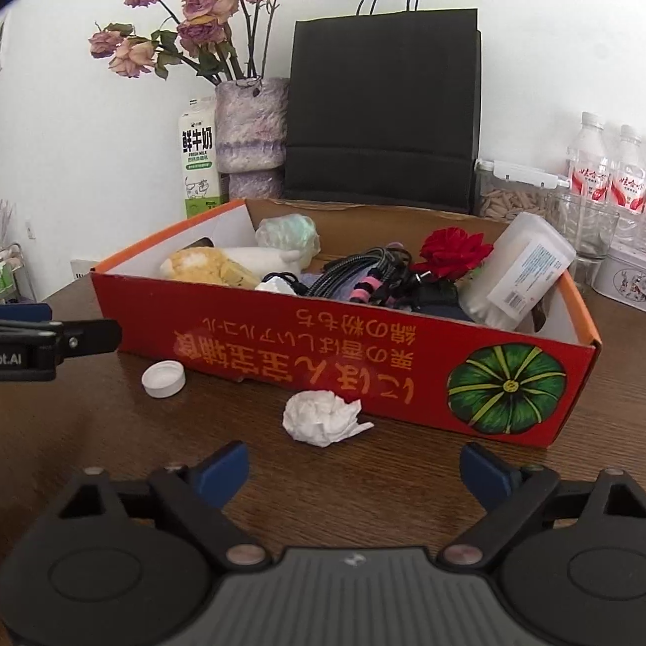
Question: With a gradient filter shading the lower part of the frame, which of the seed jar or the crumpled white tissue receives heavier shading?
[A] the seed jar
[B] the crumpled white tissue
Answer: [B]

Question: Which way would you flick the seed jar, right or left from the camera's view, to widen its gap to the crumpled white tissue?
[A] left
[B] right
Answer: [B]

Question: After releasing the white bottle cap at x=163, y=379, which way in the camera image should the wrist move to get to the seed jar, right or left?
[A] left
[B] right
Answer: [B]

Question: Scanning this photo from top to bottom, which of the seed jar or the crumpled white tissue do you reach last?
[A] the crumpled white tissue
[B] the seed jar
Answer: [A]

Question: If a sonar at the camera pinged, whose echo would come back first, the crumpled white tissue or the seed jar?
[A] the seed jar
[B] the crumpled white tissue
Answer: [B]

